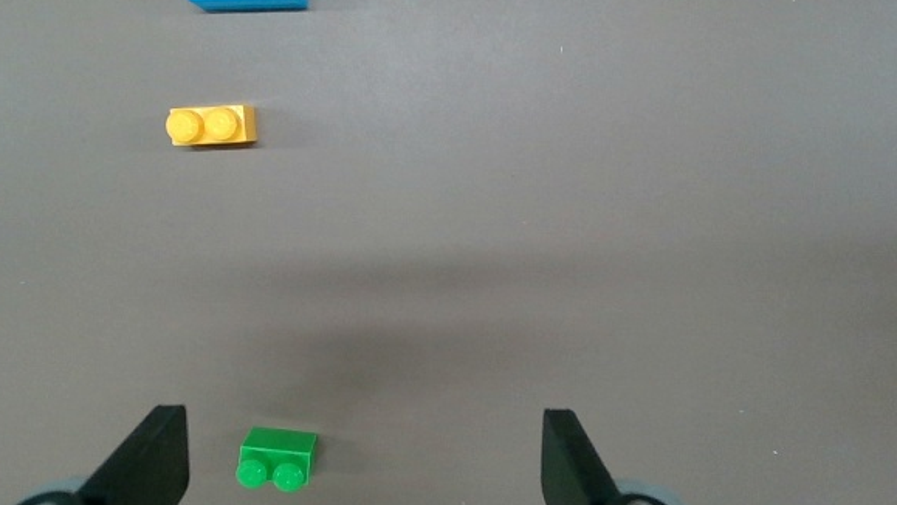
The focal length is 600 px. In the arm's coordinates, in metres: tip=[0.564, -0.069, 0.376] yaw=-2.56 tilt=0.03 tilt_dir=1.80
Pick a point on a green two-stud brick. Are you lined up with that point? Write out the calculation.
Green two-stud brick: pixel (279, 457)
Going straight down, the gripper lands at: (399, 213)
Error right in the image ≈ -0.109 m
Error up in the image ≈ -0.208 m
Image right, in the arm's axes = (cos(yaw), sin(yaw)) = (cos(-2.56), sin(-2.56)) = (-0.836, -0.549)
Image up, in the arm's axes = (-sin(yaw), cos(yaw)) = (0.549, -0.836)
Move = error right × image right + error up × image up = -0.109 × (-0.836, -0.549) + (-0.208) × (0.549, -0.836) = (-0.023, 0.234) m
New position = tip + move = (0.564, -0.069) + (-0.023, 0.234) = (0.541, 0.165) m
Length of the move = √((-0.023)² + 0.234²) = 0.235 m
Lined up (within 0.02 m)? 0.235 ≥ 0.02, so no
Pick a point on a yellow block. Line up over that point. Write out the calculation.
Yellow block: pixel (220, 124)
Going straight down, the gripper lands at: (399, 213)
Error right in the image ≈ -0.143 m
Error up in the image ≈ 0.083 m
Image right, in the arm's axes = (cos(yaw), sin(yaw)) = (cos(-2.56), sin(-2.56)) = (-0.836, -0.549)
Image up, in the arm's axes = (-sin(yaw), cos(yaw)) = (0.549, -0.836)
Move = error right × image right + error up × image up = -0.143 × (-0.836, -0.549) + 0.083 × (0.549, -0.836) = (0.165, 0.009) m
New position = tip + move = (0.564, -0.069) + (0.165, 0.009) = (0.729, -0.060) m
Length of the move = √(0.165² + 0.009²) = 0.165 m
Already lined up (within 0.02 m)? 0.165 ≥ 0.02, so no
